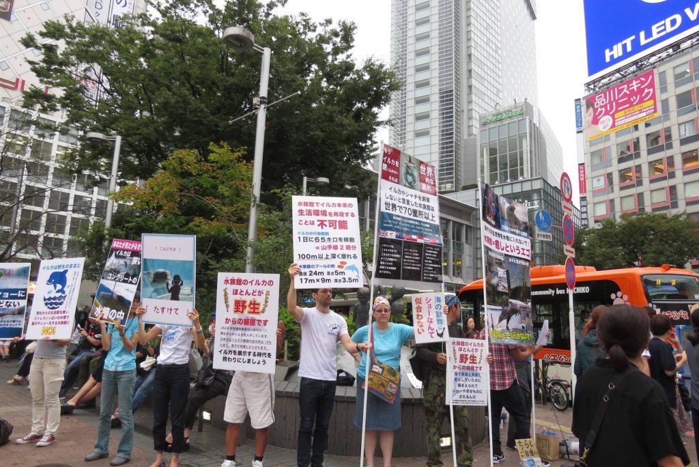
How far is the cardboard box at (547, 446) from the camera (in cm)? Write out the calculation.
Edge pixels: (549, 432), (549, 461)
Real span: about 37.5 cm
Span in pixels = 461 - 432 = 29 px
Focal length: about 460 px
Distance = focal length * real span / span in pixels = 460 * 37.5 / 29 = 594.8 cm
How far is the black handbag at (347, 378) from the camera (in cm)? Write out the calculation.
Edge pixels: (336, 378), (355, 378)
Real span: about 26.2 cm
Span in pixels = 355 - 336 = 19 px
Distance = focal length * real span / span in pixels = 460 * 26.2 / 19 = 634.3 cm
